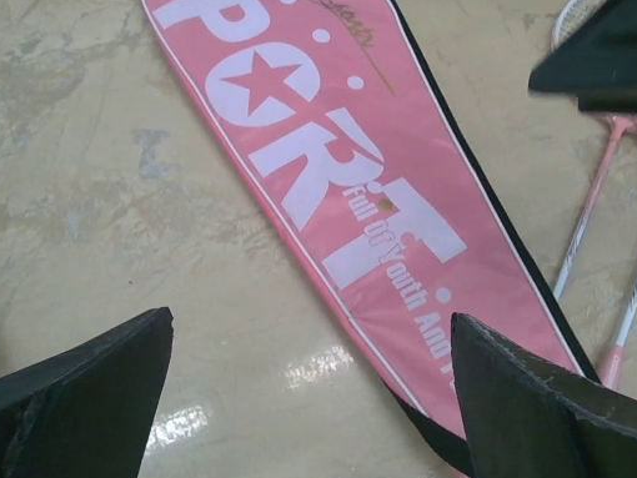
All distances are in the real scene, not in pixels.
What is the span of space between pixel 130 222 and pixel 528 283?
12.68 inches

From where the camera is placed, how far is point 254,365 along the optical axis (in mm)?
362

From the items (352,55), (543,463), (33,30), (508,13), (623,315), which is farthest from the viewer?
(508,13)

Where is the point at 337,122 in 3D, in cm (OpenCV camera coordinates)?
(1.7, -10.3, 43.0)

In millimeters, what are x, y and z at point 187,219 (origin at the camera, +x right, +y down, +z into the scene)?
(-109, -17, 411)

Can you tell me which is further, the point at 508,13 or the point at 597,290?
the point at 508,13

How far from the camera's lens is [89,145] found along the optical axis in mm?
438

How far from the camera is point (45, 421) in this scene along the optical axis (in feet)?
0.279

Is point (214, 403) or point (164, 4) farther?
point (164, 4)

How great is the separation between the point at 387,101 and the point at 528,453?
393mm

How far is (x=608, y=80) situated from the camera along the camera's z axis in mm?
201

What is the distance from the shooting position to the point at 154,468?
13.03 inches

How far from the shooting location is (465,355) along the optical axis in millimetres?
130

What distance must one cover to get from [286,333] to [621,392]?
0.260 metres

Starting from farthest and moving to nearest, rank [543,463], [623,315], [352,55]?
[352,55], [623,315], [543,463]

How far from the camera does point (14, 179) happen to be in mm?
422

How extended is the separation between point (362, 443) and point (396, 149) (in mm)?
240

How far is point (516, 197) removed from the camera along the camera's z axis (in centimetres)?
42.9

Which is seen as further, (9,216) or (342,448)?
(9,216)

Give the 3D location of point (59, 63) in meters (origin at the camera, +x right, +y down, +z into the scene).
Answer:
(-0.251, -0.171, 0.477)

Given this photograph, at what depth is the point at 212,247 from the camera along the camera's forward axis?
40.0 centimetres

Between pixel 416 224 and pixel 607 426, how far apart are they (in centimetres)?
32.4

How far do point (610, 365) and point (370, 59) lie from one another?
332 mm
